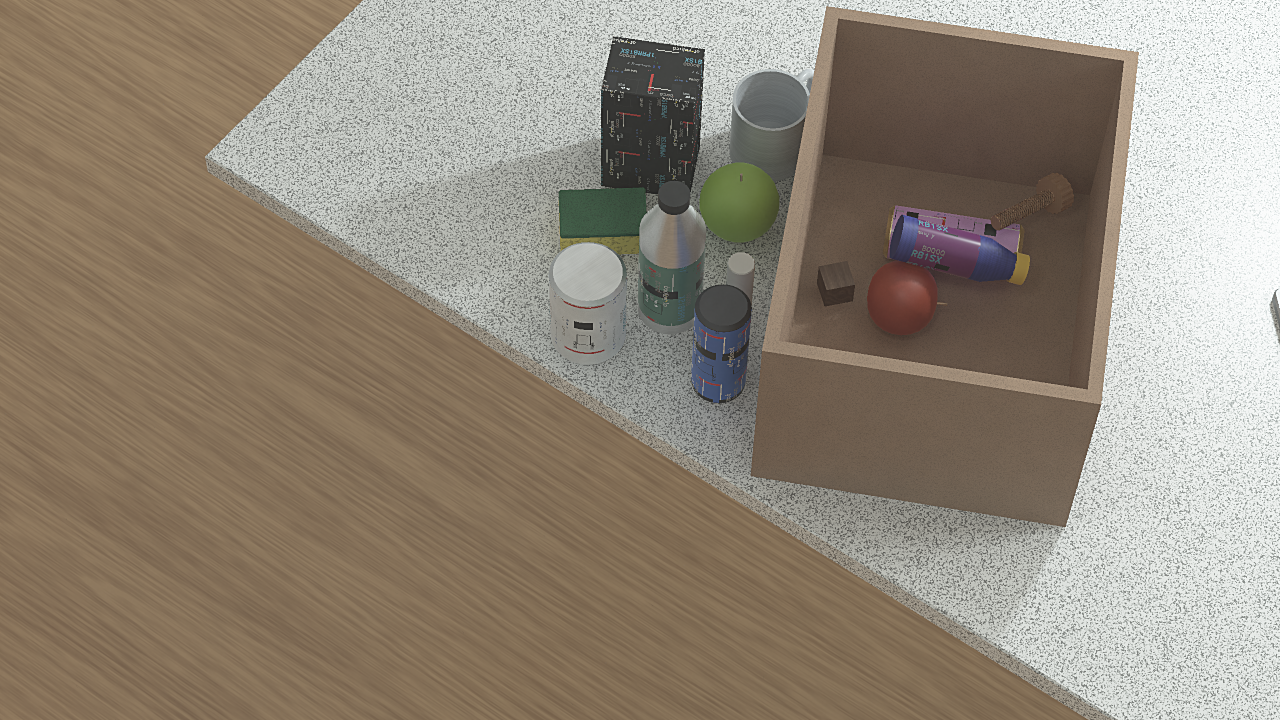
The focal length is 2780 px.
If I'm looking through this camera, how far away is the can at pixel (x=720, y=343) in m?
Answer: 2.59 m
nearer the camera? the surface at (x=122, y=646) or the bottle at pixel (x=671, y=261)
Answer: the bottle at pixel (x=671, y=261)
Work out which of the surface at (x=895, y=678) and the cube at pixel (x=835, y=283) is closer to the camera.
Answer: the cube at pixel (x=835, y=283)
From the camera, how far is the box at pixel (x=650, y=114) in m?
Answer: 2.71 m
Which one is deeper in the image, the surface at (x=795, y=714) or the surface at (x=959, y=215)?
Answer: the surface at (x=795, y=714)
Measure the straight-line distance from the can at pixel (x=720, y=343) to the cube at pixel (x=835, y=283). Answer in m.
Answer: 0.19 m
